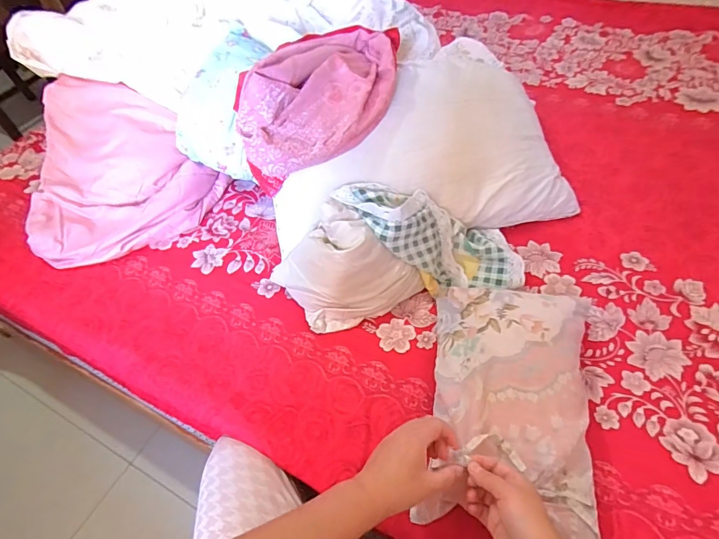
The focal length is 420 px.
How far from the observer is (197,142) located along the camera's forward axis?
37.65 inches

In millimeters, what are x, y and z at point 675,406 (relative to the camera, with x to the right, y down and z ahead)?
(484, 210, 646)

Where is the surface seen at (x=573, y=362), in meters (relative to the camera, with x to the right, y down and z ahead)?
(0.322, 0.140, 0.634)

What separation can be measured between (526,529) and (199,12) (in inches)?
47.54

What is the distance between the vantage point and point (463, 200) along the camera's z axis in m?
0.841

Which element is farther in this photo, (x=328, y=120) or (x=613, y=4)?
(x=613, y=4)

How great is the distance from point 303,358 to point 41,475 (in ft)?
3.086

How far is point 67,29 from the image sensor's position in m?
0.994

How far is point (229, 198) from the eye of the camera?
3.373ft

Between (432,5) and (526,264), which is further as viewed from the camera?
(432,5)

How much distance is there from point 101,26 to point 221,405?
0.935m

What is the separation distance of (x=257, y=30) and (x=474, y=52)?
56.1 centimetres

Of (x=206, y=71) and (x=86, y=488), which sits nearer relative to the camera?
(x=206, y=71)

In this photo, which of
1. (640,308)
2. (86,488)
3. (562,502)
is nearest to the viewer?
(562,502)

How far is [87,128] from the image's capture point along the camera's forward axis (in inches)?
38.00

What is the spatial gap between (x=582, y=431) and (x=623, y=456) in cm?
10.4

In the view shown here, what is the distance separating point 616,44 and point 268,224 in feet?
4.033

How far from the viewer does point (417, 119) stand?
0.828 meters

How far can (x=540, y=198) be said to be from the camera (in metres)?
0.872

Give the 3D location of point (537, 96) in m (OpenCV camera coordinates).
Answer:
(0.505, -0.493, 1.201)

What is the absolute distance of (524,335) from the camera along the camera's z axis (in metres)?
0.650

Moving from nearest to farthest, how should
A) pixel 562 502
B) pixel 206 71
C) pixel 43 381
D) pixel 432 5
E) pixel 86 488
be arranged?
pixel 562 502 < pixel 206 71 < pixel 86 488 < pixel 43 381 < pixel 432 5

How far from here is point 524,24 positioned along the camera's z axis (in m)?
1.453
